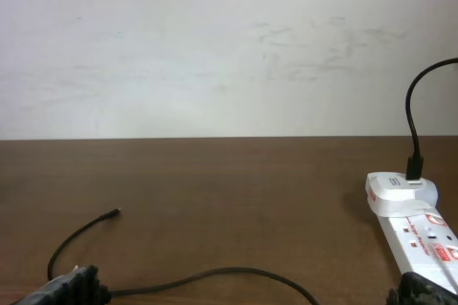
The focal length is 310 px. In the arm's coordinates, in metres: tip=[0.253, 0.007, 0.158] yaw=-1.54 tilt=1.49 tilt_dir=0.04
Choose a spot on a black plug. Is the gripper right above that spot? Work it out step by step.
Black plug: pixel (414, 171)
Going straight down, the gripper lands: below the image
Gap right in the image ≈ 0.177 m
Gap up in the image ≈ 0.241 m
Image right, in the arm's axes = (cos(yaw), sin(yaw)) = (cos(-1.54), sin(-1.54)) = (0.031, -1.000)
Image up, in the arm's axes = (-sin(yaw), cos(yaw)) = (1.000, 0.031)
Move = gap right · image right + gap up · image up = 0.177 · (0.031, -1.000) + 0.241 · (1.000, 0.031) = (0.246, -0.170) m
New position = tip + move = (0.253, 0.007) + (0.246, -0.170) = (0.499, -0.163) m
Distance to move = √(0.246² + (-0.170)²) = 0.299 m
Lined up (within 0.02 m)? 0.299 ≥ 0.02, so no
